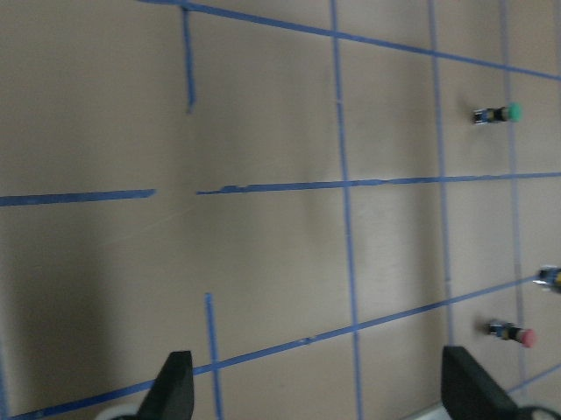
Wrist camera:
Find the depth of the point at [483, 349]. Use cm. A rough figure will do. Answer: 86 cm
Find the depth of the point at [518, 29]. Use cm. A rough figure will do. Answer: 90 cm
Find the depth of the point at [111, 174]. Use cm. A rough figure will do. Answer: 48 cm
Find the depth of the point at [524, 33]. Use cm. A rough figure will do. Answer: 91 cm
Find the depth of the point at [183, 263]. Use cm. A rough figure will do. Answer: 53 cm
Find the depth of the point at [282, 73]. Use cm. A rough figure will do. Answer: 60 cm
